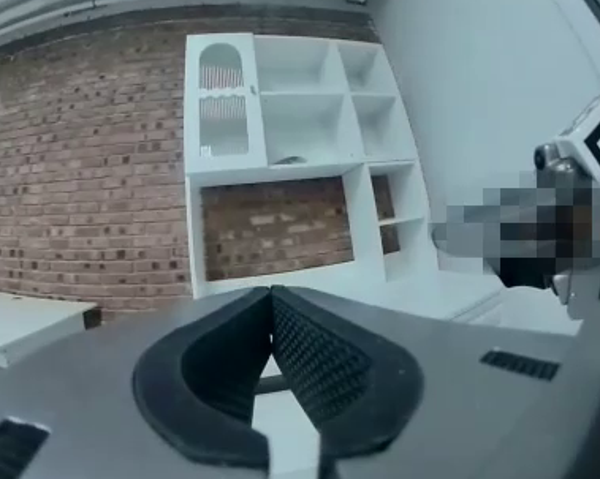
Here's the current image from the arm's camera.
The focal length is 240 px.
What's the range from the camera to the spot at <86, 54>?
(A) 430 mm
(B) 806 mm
B
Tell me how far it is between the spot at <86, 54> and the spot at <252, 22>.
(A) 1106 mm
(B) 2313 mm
A
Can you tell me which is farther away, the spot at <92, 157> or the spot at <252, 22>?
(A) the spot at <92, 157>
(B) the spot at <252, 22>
B
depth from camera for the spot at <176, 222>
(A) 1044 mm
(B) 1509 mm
A
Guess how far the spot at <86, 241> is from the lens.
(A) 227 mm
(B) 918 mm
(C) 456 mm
B
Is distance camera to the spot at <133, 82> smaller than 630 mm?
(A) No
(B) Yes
A
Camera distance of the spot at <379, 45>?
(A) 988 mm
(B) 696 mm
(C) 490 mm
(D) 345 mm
A
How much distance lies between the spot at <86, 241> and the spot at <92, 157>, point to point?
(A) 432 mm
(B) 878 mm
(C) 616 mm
A
